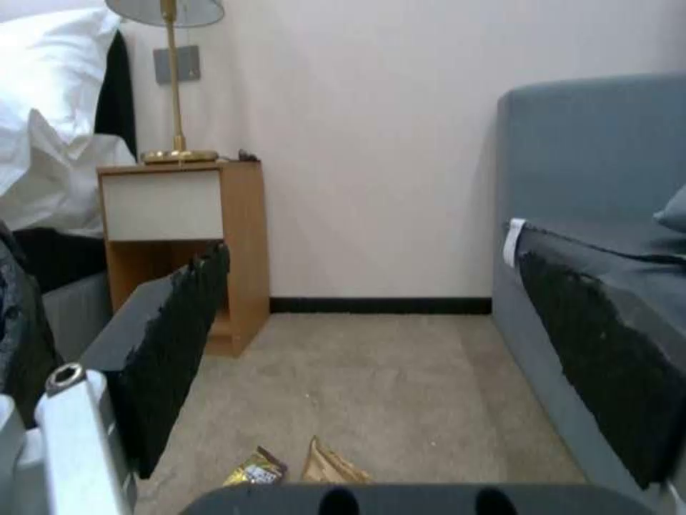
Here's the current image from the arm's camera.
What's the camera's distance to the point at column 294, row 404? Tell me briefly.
The estimated depth of the point at column 294, row 404 from the camera is 0.85 meters.
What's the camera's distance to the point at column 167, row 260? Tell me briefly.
The estimated depth of the point at column 167, row 260 from the camera is 1.31 meters.
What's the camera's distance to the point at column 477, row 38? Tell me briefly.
The estimated depth of the point at column 477, row 38 from the camera is 1.15 meters.
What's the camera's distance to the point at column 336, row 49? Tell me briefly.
The estimated depth of the point at column 336, row 49 from the camera is 1.22 meters.
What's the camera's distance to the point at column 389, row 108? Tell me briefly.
The estimated depth of the point at column 389, row 108 from the camera is 1.22 meters.
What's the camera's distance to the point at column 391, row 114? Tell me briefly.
The estimated depth of the point at column 391, row 114 from the camera is 1.22 meters.
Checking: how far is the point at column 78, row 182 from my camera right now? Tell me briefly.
Along the camera's viewing axis, the point at column 78, row 182 is 1.05 meters out.
